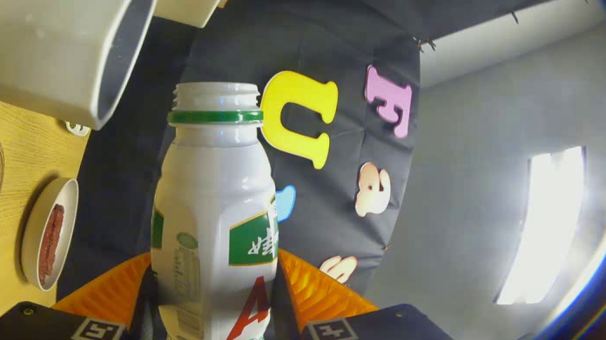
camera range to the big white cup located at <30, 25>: 4.6cm.
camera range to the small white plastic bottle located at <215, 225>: 9.6cm.
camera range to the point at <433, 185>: 267.9cm.
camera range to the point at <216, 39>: 84.4cm.
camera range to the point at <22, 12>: 4.1cm.
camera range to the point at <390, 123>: 142.2cm.
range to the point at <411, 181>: 285.9cm.
